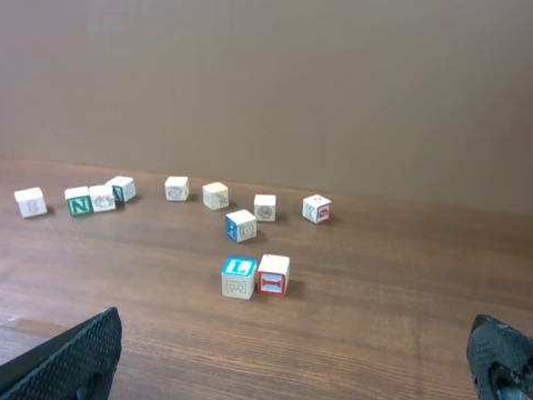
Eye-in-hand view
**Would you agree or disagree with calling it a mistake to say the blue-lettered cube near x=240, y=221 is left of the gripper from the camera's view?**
disagree

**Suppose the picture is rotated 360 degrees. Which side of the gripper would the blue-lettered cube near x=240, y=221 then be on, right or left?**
left

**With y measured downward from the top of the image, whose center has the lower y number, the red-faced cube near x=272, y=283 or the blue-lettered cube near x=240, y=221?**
the blue-lettered cube

